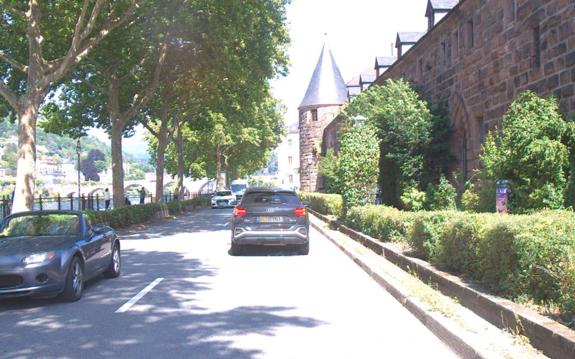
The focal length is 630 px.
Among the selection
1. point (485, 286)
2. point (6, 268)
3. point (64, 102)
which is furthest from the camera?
point (64, 102)

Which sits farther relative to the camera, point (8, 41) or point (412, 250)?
point (8, 41)

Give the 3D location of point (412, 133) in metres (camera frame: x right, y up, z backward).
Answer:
(5.67, 2.01, -28.61)

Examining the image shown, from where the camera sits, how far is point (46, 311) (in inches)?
317

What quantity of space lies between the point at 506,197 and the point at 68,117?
35.4 metres

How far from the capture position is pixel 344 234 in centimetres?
1839

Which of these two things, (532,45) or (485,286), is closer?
(485,286)

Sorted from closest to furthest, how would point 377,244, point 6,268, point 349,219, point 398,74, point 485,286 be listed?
point 485,286
point 6,268
point 377,244
point 349,219
point 398,74

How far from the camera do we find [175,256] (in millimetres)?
13847

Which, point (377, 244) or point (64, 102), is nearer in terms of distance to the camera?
point (377, 244)

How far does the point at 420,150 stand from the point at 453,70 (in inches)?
152

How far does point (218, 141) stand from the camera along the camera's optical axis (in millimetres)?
78321

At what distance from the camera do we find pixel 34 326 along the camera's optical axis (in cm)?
712

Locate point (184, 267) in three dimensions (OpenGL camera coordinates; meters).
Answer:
(-1.97, -1.59, -12.04)

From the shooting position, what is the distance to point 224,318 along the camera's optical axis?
741cm

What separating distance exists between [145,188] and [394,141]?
28093mm

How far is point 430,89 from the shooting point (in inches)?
1301

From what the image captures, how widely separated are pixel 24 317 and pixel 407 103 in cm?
2474

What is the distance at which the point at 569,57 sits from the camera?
1816 centimetres

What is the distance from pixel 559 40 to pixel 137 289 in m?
15.1

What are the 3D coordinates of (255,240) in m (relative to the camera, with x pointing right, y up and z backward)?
(-0.70, -1.26, -13.59)

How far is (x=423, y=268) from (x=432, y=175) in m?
20.5

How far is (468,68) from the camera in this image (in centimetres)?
2682
